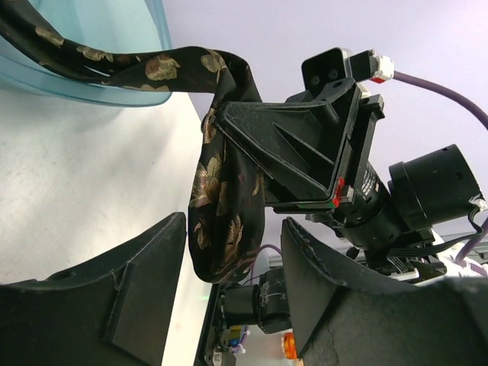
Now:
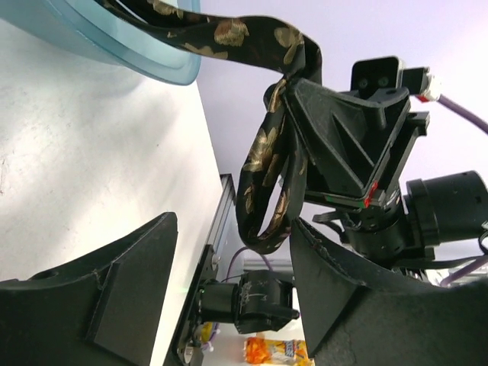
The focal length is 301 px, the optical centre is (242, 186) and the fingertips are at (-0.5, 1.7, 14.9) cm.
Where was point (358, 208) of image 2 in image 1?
[331, 209]
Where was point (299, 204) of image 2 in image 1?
[260, 224]
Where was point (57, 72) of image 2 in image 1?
[34, 116]
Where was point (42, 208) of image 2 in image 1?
[39, 247]
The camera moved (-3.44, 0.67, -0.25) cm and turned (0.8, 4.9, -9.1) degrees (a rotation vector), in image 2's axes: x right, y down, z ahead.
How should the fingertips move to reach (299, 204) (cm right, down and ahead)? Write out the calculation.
In image 1: (260, 224)
Lens distortion: small
With the camera's turn undone = (260, 224) rotated by (-0.8, -4.9, 9.1) degrees = (228, 229)
Parallax in x = 228 − 299 = -71 px
Pixels from centre = 228 − 242 = -14 px
Depth = (focal length × move right − pixels from centre × move ahead) / parallax = (301 × (-3.44) − (-14) × (-0.25)) / (-71) = (-1035.44 − 3.5) / (-71) = -1038.94 / (-71) = 14.6 cm
Right of the camera = (x − centre x) × depth / focal length = (299 − 242) × 14.6 / 301 = 2.8 cm
Down from the camera = (y − centre y) × depth / focal length = (204 − 186) × 14.6 / 301 = 0.9 cm
From the fingertips = (right, down, depth) − fingertips = (2.8, 0.9, 14.6) − (-0.5, 1.7, 14.9) = (3.3, -0.8, -0.3) cm
If I closed now, would that point be between the fingertips? maybe
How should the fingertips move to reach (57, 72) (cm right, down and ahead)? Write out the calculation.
In image 1: (34, 116)
Lens distortion: small
With the camera's turn undone = (34, 116) rotated by (-0.8, -4.9, 9.1) degrees = (9, 80)
Parallax in x = 9 − 57 = -48 px
Pixels from centre = 9 − 242 = -233 px
Depth = (focal length × move right − pixels from centre × move ahead) / parallax = (301 × (-3.44) − (-233) × (-0.25)) / (-48) = (-1035.44 − 58.25) / (-48) = -1093.69 / (-48) = 22.8 cm
Right of the camera ≈ -14.2 cm
Down from the camera ≈ -8.8 cm
From the fingertips = (right, down, depth) − fingertips = (-14.2, -8.8, 22.8) − (-0.5, 1.7, 14.9) = (-13.7, -10.5, 7.9) cm
If I closed now, would that point be between the fingertips? no
